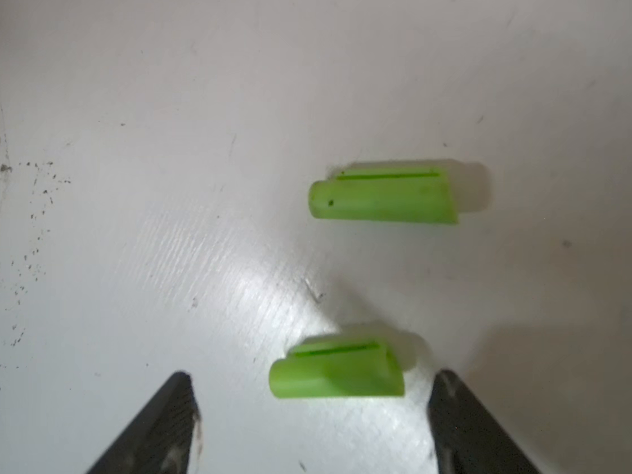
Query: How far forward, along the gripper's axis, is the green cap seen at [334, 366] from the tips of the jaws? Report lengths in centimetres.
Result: Still 1.2 cm.
